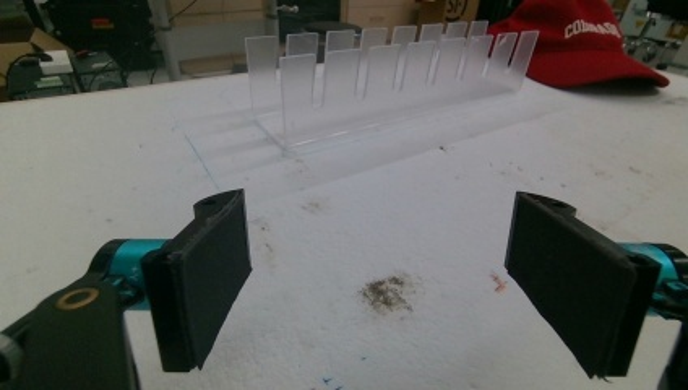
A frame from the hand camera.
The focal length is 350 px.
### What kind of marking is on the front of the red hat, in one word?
Lettering

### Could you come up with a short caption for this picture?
Robot gripper facing a clear slotted rack

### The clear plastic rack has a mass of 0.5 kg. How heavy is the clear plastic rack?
0.5 kg

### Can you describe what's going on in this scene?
A gripper with two black fingers is held open over a white tabletop with some dark smudges on it. Beyond it stand a clear plastic rack with upright slats and a red baseball cap. A cluttered room with boxes and equipment is in the background.

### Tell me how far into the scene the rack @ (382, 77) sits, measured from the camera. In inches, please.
11.3 in

